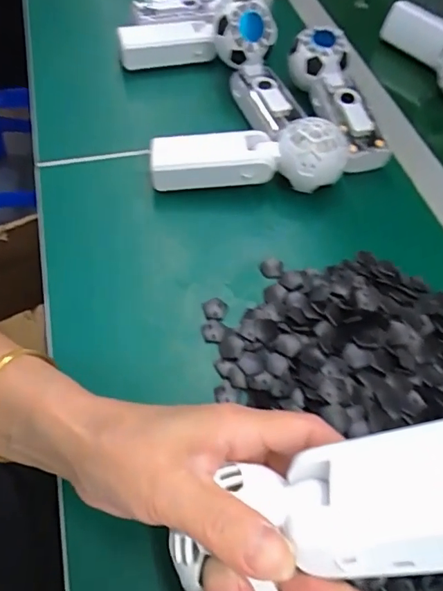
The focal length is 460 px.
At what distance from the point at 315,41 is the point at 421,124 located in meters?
0.187

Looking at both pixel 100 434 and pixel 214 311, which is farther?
pixel 214 311

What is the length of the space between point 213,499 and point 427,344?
22.1cm

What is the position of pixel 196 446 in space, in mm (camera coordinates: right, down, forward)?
(-11, 67, 205)

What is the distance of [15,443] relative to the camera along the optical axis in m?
0.231

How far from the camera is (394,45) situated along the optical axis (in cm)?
61.2

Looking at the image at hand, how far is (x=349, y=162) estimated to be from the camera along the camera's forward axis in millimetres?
429

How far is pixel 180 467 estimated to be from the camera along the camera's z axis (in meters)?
0.193

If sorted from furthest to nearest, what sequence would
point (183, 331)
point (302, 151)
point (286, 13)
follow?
point (286, 13), point (302, 151), point (183, 331)

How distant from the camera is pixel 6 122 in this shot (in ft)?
4.669

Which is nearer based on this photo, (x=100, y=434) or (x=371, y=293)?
(x=100, y=434)

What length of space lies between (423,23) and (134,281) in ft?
1.714

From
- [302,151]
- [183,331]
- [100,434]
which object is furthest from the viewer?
[302,151]

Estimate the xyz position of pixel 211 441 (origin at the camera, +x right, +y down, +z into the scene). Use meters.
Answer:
(-0.005, 0.066, 0.208)

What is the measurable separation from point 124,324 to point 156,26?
37.3 cm

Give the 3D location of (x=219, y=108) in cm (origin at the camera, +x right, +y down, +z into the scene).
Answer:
(-0.2, -22.1, 54.7)

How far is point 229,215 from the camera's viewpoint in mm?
408

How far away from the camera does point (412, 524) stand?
0.152 m

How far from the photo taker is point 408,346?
330 mm

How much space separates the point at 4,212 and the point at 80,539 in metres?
1.147

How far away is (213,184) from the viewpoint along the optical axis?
1.355ft

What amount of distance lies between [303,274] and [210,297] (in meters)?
0.078

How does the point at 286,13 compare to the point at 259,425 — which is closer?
the point at 259,425
